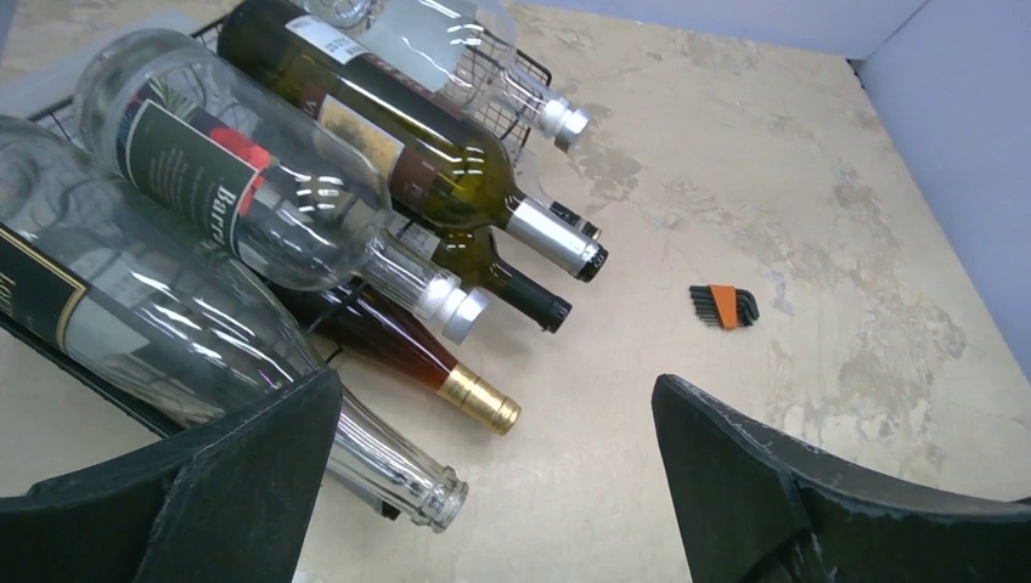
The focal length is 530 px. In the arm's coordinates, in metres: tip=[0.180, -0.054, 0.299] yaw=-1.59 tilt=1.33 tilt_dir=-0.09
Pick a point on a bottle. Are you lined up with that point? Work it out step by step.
Bottle: pixel (285, 197)
Going straight down, the gripper lands at: (429, 462)
Error right in the image ≈ -0.090 m
Error up in the image ≈ 0.123 m
Image right, in the arm's axes = (cos(yaw), sin(yaw)) = (cos(-1.59), sin(-1.59)) = (-0.019, -1.000)
Image up, in the arm's axes = (-sin(yaw), cos(yaw)) = (1.000, -0.019)
Move = error right * image right + error up * image up = -0.090 * (-0.019, -1.000) + 0.123 * (1.000, -0.019) = (0.125, 0.088) m
Goal = tip + move = (0.180, -0.054) + (0.125, 0.088) = (0.305, 0.034) m
Length of the move = sqrt(0.125^2 + 0.088^2) = 0.153 m
Lined up (within 0.02 m)? 0.153 >= 0.02, so no
